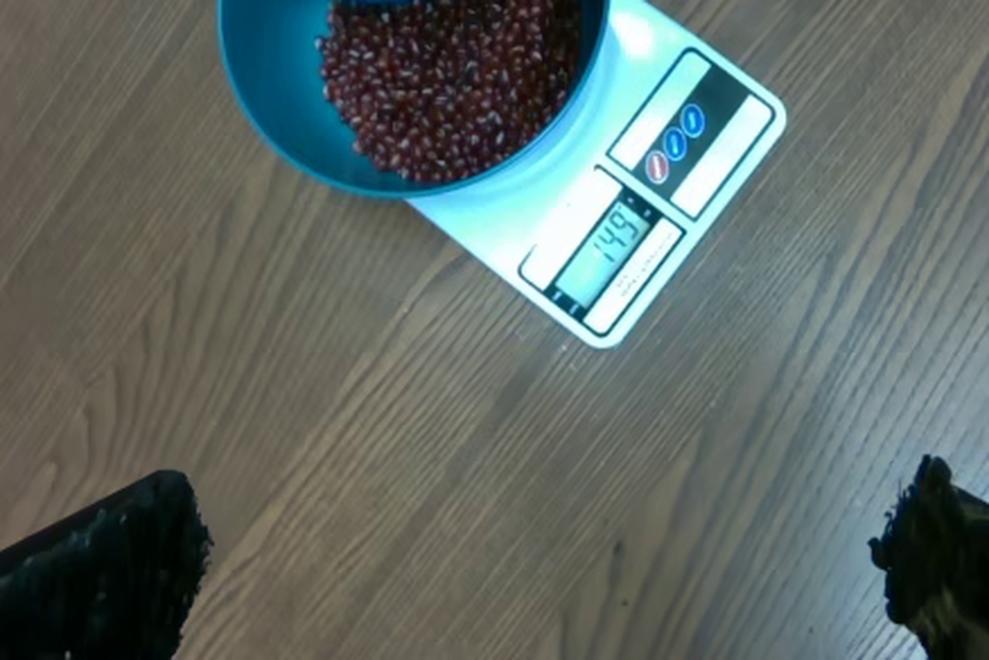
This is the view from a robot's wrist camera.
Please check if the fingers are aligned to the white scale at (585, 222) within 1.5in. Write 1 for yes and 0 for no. 0
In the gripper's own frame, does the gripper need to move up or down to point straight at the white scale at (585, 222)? Move the gripper down.
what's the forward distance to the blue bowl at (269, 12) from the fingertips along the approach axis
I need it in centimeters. 27.6cm in the pointing direction.
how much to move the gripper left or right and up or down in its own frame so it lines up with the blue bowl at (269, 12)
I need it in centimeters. It's 13.3cm left and 2.5cm up in the gripper's frame.
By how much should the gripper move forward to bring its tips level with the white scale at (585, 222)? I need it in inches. That'd be 10.4in.
